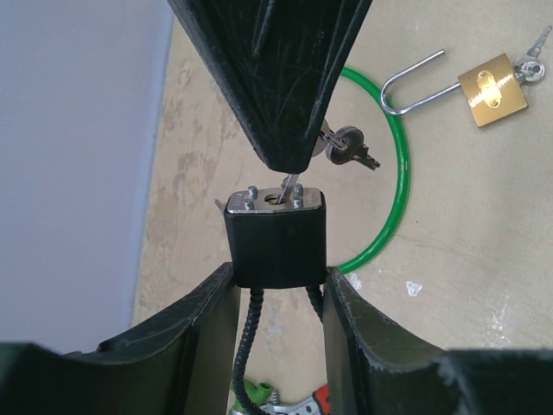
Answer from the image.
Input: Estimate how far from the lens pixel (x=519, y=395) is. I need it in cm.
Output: 3.0 cm
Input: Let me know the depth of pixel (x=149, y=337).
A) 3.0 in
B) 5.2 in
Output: A
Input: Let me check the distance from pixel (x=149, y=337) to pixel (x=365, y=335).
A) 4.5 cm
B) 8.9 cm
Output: A
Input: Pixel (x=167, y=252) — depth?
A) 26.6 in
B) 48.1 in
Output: A
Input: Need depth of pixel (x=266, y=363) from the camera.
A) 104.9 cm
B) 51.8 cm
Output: B
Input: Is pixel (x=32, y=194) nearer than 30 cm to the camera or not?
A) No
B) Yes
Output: A
